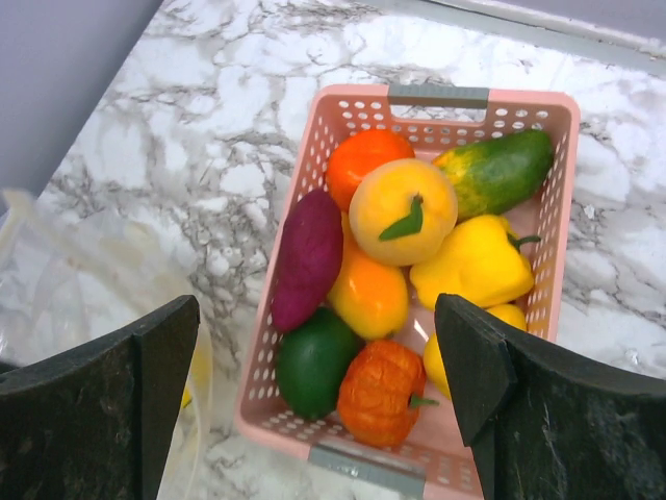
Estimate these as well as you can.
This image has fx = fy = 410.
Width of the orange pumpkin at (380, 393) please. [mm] 63 millimetres
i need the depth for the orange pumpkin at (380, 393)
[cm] 29.1 centimetres
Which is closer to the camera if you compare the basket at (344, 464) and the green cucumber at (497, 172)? the basket
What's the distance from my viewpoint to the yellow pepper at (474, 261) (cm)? 30.0 centimetres
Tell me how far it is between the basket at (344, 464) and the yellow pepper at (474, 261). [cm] 16.8 centimetres
